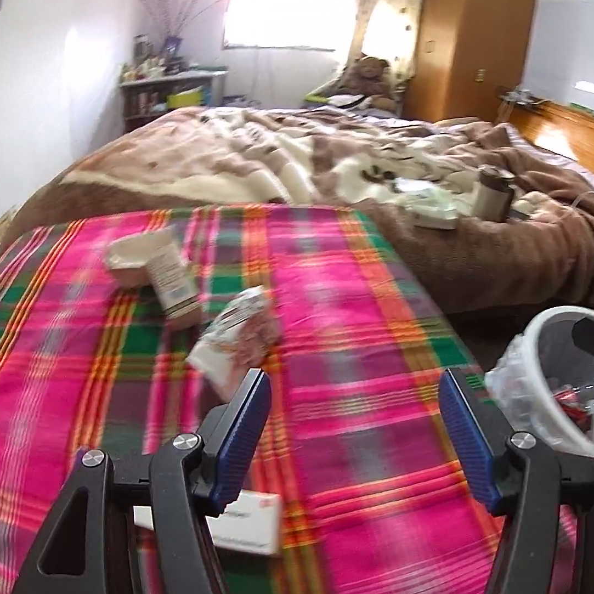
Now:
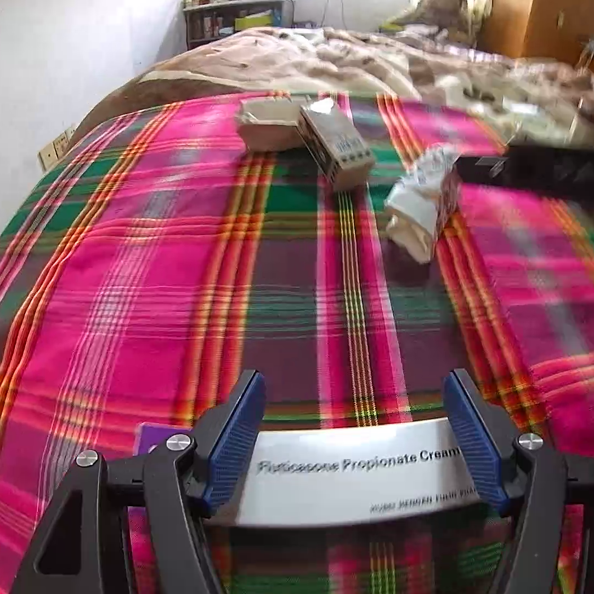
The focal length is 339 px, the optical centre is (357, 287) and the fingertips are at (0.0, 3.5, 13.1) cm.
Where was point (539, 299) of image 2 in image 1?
[338, 429]
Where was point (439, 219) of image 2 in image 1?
[243, 361]
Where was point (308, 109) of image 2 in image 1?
[156, 254]
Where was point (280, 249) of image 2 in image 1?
[127, 390]
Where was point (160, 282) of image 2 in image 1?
[50, 413]
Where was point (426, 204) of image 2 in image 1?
[221, 355]
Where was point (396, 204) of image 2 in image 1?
[195, 358]
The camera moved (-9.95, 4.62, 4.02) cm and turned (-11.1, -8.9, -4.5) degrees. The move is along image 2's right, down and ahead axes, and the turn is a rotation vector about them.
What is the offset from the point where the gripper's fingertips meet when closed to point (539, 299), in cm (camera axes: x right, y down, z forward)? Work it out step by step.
Same point in image 1: (338, 429)
Lens distortion: too large to triangulate
Depth ≈ 19.5 cm
Right of the camera ≈ 11.6 cm
Down from the camera ≈ 0.8 cm
From the fingertips = (right, down, depth) − fingertips = (11.6, 0.8, 19.5) − (0.0, 3.5, 13.1) = (11.6, -2.7, 6.4) cm
Would closing now pinch that exact spot? no
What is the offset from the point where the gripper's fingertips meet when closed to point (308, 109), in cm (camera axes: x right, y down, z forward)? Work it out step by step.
Same point in image 1: (156, 254)
Lens distortion: too large to triangulate
Depth ≈ 23.3 cm
Right of the camera ≈ -3.8 cm
Down from the camera ≈ -13.7 cm
From the fingertips = (right, down, depth) − fingertips = (-3.8, -13.7, 23.3) − (0.0, 3.5, 13.1) = (-3.8, -17.2, 10.2) cm
Would closing now pinch that exact spot? no
